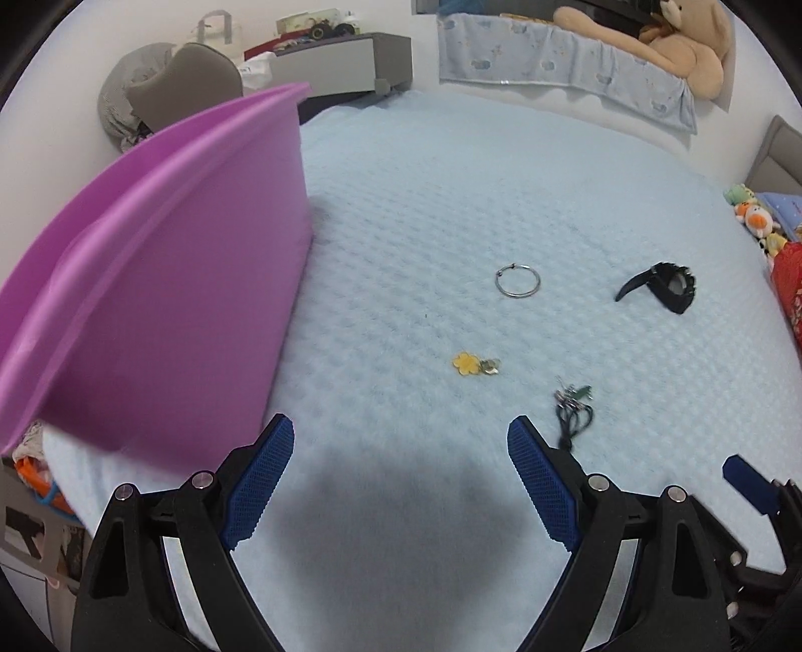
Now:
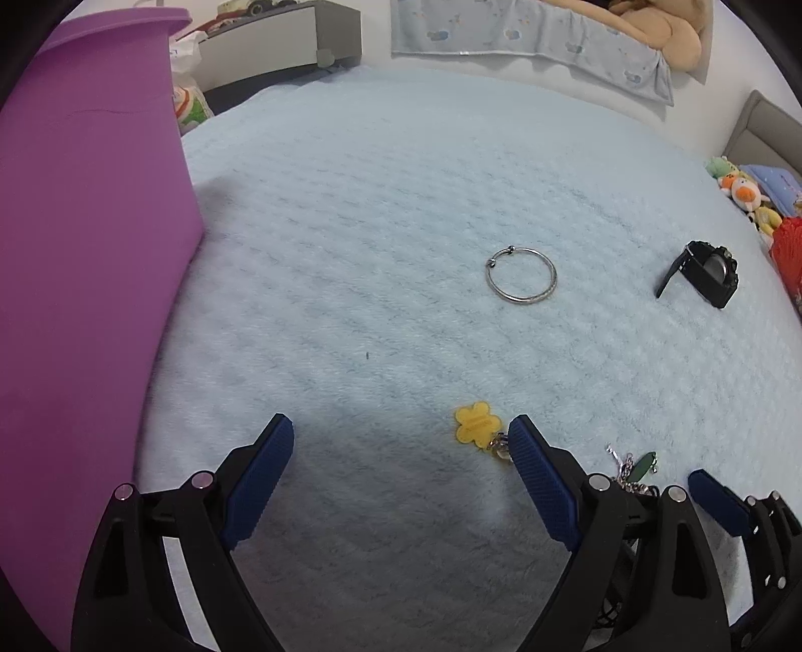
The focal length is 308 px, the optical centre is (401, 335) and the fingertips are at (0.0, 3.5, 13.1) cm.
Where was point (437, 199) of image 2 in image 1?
[469, 229]
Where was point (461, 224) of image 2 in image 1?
[484, 248]
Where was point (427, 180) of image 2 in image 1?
[463, 214]
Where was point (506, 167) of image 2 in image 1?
[521, 205]
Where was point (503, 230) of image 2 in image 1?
[510, 253]
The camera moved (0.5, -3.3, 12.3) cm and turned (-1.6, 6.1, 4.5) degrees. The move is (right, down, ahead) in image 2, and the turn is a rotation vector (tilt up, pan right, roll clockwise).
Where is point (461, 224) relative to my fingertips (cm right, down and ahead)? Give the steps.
In image 1: (484, 248)
Lens distortion: too large to triangulate
Depth ≈ 20.2 cm
Right of the camera ≈ 4.2 cm
Down from the camera ≈ -7.8 cm
From the fingertips = (right, down, depth) − fingertips = (4.2, -7.8, 20.2) − (0.0, 3.5, 13.1) = (4.2, -11.3, 7.1) cm
Between the fingers? no
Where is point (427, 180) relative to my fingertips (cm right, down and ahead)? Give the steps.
In image 1: (463, 214)
Lens distortion: too large to triangulate
Depth ≈ 23.8 cm
Right of the camera ≈ 2.3 cm
Down from the camera ≈ -13.2 cm
From the fingertips = (right, down, depth) − fingertips = (2.3, -13.2, 23.8) − (0.0, 3.5, 13.1) = (2.3, -16.7, 10.7) cm
Between the fingers? no
